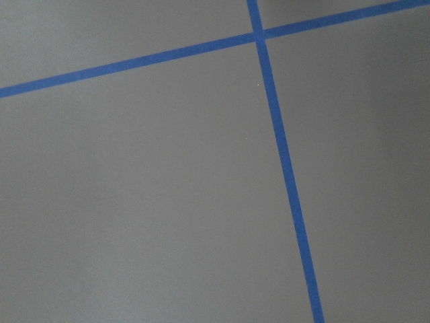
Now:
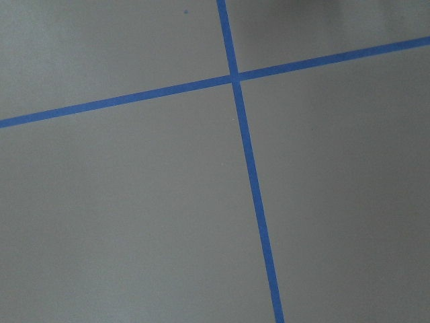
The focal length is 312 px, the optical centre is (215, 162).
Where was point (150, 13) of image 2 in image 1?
out of view
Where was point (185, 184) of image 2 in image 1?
[202, 163]
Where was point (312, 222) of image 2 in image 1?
[355, 205]
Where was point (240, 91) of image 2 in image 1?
[265, 52]
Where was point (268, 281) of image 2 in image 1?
[304, 277]
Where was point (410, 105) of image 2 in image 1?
out of view
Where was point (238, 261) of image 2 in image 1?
[268, 254]
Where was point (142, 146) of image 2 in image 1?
[149, 120]
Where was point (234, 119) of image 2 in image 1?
[259, 85]
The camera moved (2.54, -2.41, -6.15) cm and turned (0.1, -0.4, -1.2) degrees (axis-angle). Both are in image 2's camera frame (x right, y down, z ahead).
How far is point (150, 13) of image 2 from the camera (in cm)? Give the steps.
In image 1: out of view, so can't triangulate
Depth ~ 38.2 cm
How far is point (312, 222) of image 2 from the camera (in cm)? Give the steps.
In image 1: (355, 205)
Lens distortion: small
With the camera's turn undone = (355, 205) rotated by (-0.1, 0.4, 1.2) degrees = (357, 209)
Disparity in x = 357 - 312 = 45 px
Pixels from centre = 357 - 215 = 142 px
Depth = (focal length * move right - pixels from centre * move ahead) / disparity = (312 * 2.54 - 142 * (-6.15)) / 45 = (792.48 - (-873.3)) / 45 = 1665.78 / 45 = 37.0 cm
